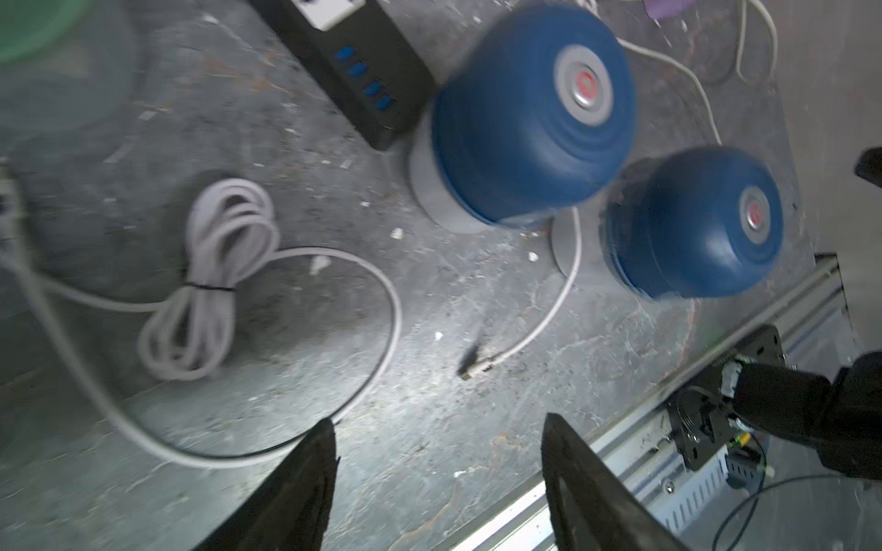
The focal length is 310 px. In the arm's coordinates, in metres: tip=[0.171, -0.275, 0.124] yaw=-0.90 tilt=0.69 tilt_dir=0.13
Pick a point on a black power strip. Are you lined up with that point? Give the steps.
Black power strip: at (344, 39)
Spot straight below the gripper: (373, 367)
Error right in the image ~ -0.026 m
Error up in the image ~ 0.174 m
Image right, in the arm's axes = (cos(yaw), sin(yaw)) = (cos(-0.90), sin(-0.90)) = (0.622, -0.783)
Image up, in the arm's axes = (-sin(yaw), cos(yaw)) = (0.783, 0.622)
Move = error right * image right + error up * image up = -0.026 * (0.622, -0.783) + 0.174 * (0.783, 0.622) = (0.120, 0.129) m
Goal = tip + move = (0.171, -0.275) + (0.120, 0.129) = (0.291, -0.146) m
Length of the move = sqrt(0.120**2 + 0.129**2) = 0.176 m
Lined up (within 0.02 m)? 0.176 >= 0.02, so no
